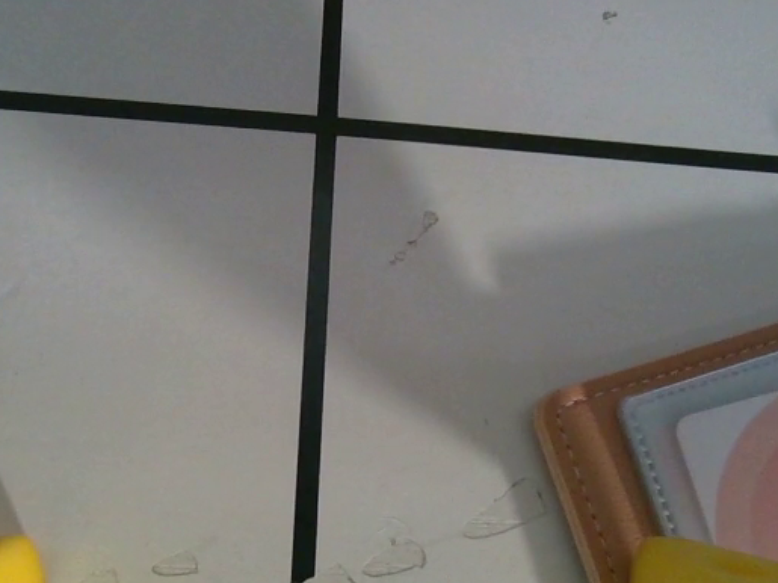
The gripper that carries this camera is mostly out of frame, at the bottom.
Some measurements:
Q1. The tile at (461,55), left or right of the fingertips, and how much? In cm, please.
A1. 2.6 to the right

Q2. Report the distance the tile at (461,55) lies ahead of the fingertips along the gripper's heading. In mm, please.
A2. 66

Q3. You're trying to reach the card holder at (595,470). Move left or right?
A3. right

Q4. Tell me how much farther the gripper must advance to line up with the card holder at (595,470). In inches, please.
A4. 0.6

